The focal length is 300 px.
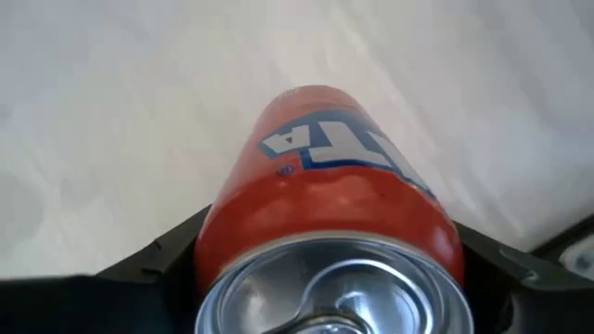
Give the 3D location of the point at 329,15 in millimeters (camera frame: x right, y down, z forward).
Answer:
(27, -118, 235)

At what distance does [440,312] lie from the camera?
0.06m

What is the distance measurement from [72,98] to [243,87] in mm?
153

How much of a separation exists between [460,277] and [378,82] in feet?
0.63

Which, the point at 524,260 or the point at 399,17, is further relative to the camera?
the point at 399,17

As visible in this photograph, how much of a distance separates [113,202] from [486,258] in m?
0.28

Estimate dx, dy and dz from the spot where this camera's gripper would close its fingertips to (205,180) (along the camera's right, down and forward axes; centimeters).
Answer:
(-8.6, -0.6, 14.3)

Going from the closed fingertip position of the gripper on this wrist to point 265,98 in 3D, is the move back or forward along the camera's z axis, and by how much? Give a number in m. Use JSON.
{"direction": "forward", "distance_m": 0.134}

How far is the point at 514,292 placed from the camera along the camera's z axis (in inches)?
2.33

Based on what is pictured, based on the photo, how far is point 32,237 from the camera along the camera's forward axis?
0.27 meters

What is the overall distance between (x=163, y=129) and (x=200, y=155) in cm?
3.9

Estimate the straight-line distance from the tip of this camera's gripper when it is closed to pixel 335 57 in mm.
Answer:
165

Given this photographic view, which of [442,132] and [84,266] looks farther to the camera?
[84,266]

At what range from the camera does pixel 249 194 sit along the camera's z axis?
6.2 centimetres

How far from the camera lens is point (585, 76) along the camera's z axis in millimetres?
219

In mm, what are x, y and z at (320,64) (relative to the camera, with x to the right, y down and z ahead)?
(20, -80, 238)

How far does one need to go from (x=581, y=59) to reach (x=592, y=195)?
100mm

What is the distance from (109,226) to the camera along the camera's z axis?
26.3 cm

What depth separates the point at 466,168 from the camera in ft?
0.76

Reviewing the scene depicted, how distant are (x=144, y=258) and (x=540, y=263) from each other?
8.5 centimetres

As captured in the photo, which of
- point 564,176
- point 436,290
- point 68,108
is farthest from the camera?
point 68,108

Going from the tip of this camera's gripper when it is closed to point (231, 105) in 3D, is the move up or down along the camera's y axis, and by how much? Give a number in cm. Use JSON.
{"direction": "up", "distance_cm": 6.8}

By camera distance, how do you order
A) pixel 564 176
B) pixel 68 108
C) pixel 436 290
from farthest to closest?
pixel 68 108 > pixel 564 176 > pixel 436 290

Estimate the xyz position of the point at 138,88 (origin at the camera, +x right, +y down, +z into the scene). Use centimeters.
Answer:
(-13.3, -6.5, 25.4)

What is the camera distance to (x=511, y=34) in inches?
8.76

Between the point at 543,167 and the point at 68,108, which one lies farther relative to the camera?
the point at 68,108

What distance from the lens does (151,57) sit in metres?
0.25
